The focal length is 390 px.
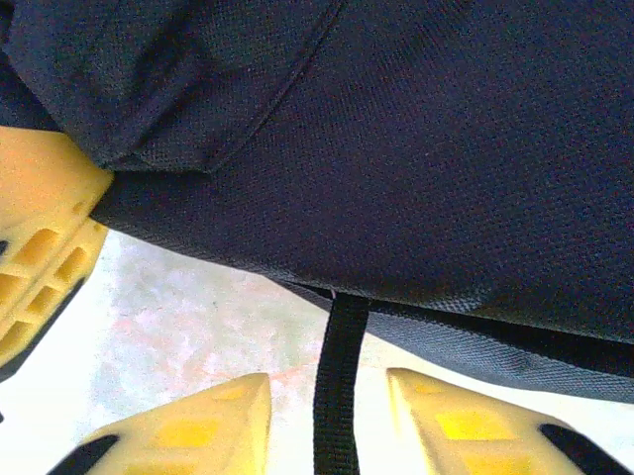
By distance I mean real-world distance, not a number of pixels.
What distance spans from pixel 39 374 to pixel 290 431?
7.41 inches

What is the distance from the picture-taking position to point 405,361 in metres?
0.176

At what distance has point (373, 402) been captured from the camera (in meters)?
0.180

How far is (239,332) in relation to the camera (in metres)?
0.207

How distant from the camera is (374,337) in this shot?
0.182 m

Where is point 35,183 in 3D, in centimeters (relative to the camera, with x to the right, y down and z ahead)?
(-6.7, -1.3, 8.9)

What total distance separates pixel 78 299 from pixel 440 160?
25.4 centimetres

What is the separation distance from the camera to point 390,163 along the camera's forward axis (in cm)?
8.9

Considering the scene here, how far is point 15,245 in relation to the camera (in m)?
0.083

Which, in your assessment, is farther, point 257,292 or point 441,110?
point 257,292

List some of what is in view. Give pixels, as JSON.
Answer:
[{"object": "thin black strap", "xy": [340, 346]}]

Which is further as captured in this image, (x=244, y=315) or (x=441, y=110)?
(x=244, y=315)

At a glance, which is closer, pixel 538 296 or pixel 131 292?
pixel 538 296

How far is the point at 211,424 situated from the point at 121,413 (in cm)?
20.3

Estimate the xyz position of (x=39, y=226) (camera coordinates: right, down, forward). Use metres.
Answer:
(-0.065, -0.003, 0.088)

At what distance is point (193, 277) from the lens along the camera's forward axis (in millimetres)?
220

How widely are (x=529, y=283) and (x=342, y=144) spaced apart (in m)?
0.051

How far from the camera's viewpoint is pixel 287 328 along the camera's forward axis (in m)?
0.198
